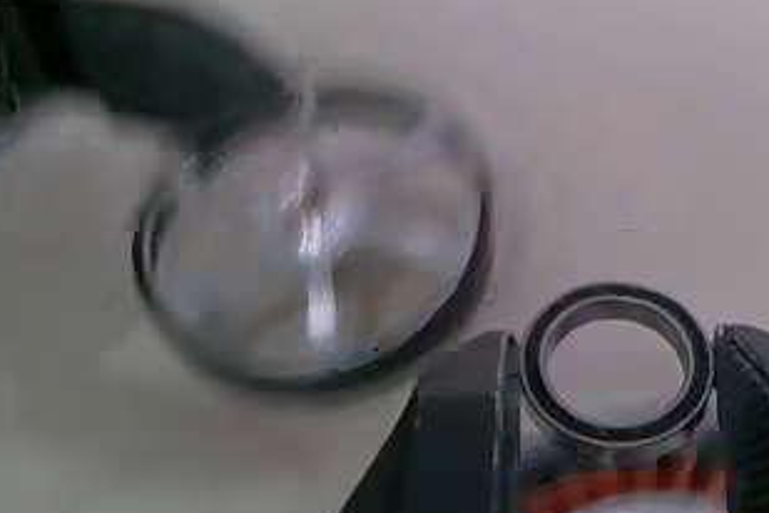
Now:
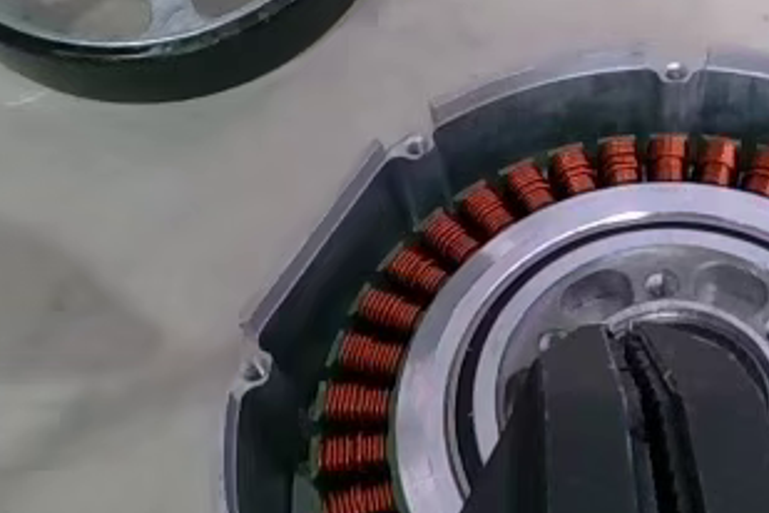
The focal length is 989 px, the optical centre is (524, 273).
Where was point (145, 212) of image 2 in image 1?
[289, 497]
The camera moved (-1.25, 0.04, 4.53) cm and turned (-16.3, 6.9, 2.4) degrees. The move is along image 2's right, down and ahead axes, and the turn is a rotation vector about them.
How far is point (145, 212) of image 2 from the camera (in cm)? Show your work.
Match in image 1: (289, 497)
Lens distortion: small
Without the rotation = (289, 497) rotated by (16.3, -6.9, -2.4) degrees = (170, 227)
Parallax in x = 170 - 145 = 25 px
Pixels from centre = 170 - 524 = -354 px
Depth = (focal length * move right - pixels from centre * move ahead) / parallax = (989 * (-1.25) - (-354) * 4.53) / 25 = (-1236.25 - (-1603.62)) / 25 = 367.37 / 25 = 14.7 cm
